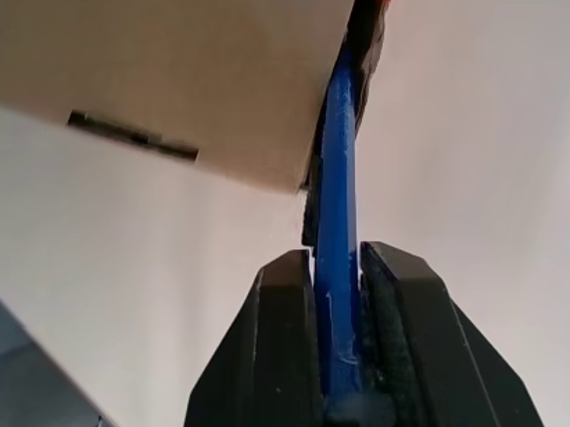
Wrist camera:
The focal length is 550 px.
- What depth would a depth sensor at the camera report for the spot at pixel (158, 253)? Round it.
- 0.21 meters
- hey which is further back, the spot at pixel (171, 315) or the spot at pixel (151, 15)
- the spot at pixel (171, 315)
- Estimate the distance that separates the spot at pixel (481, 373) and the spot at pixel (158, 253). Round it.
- 0.16 meters
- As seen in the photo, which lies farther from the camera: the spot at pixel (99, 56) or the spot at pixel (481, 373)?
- the spot at pixel (99, 56)
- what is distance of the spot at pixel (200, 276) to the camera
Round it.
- 0.21 meters
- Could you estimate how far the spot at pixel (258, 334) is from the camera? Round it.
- 0.07 meters
